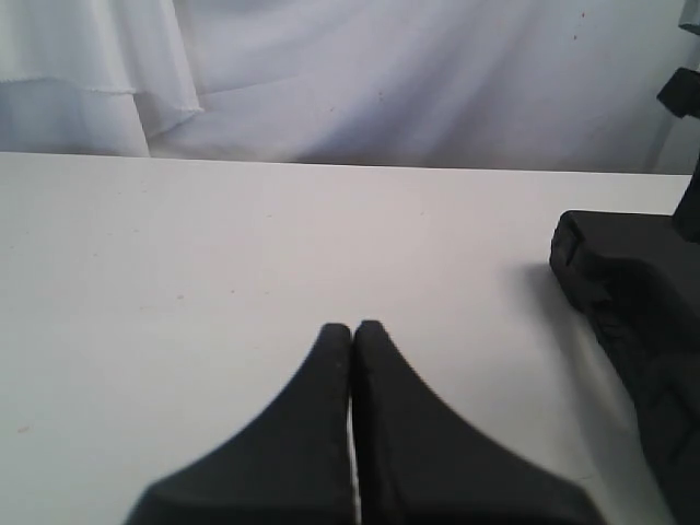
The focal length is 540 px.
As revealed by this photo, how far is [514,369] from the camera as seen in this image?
38.4cm

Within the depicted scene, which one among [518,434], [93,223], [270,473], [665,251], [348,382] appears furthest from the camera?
[93,223]

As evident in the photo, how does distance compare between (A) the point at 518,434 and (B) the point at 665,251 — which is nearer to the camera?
(A) the point at 518,434

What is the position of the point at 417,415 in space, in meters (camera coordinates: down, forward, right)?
(0.026, 0.078, 0.010)

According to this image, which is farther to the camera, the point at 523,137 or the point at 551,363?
the point at 523,137

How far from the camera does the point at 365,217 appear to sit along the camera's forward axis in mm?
575

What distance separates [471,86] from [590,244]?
44.9 centimetres

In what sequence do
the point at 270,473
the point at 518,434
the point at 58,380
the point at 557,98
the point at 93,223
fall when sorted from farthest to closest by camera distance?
the point at 557,98 → the point at 93,223 → the point at 58,380 → the point at 518,434 → the point at 270,473

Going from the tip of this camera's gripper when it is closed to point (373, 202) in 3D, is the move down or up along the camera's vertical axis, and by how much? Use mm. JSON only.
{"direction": "up", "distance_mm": 72}

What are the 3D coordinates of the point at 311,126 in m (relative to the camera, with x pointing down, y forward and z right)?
(-0.172, 0.826, -0.057)

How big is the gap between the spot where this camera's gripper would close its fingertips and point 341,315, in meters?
0.314

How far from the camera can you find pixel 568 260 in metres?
0.443

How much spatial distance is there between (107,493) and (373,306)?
0.740 feet

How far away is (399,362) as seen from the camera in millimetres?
97

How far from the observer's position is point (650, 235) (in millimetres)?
436

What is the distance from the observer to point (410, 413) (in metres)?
0.079

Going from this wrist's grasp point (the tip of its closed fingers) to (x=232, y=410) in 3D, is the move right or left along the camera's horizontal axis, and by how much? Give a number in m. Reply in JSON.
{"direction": "left", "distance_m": 0.076}

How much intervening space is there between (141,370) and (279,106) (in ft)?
1.717

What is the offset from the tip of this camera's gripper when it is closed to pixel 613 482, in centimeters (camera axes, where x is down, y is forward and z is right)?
(10.7, 18.9, 14.9)

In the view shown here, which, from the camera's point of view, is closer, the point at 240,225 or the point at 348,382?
the point at 348,382

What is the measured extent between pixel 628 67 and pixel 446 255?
51.5 cm

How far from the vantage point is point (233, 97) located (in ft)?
2.655

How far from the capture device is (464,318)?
0.431 metres

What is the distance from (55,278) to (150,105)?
42.6 cm

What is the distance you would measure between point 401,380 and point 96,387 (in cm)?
33.7

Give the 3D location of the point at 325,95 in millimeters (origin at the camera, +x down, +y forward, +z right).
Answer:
(-213, 803, -34)

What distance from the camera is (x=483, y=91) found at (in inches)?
32.09
